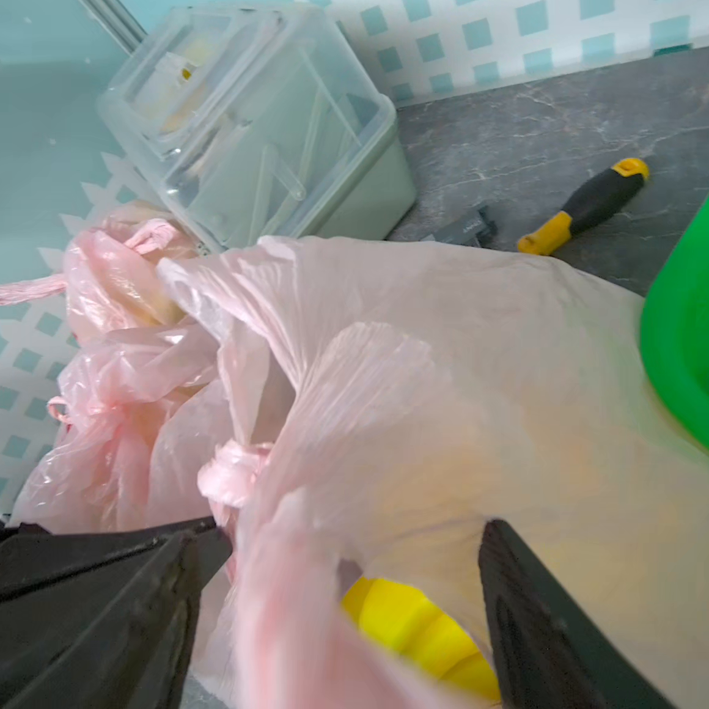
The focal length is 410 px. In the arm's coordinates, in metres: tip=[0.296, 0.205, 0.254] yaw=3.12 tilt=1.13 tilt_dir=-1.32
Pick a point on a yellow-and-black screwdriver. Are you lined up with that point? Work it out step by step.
Yellow-and-black screwdriver: at (599, 198)
Spot straight below the gripper: (524, 608)
Offset right in the image ≈ 0.127 m
Offset up in the image ≈ 0.264 m
Image right, in the arm's axes = (cos(yaw), sin(yaw)) = (cos(3.12), sin(3.12)) = (-1.000, 0.022)
Image up, in the arm's axes = (-sin(yaw), cos(yaw)) = (-0.022, -1.000)
Move = offset right × image right + offset up × image up = 0.127 × (-1.000, 0.022) + 0.264 × (-0.022, -1.000) = (-0.133, -0.261) m
Goal = tip + move = (0.296, 0.205) + (-0.133, -0.261) = (0.163, -0.056) m
Length of the move = √((-0.133)² + (-0.261)²) = 0.293 m
Lined up (within 0.02 m)? 0.293 ≥ 0.02, so no
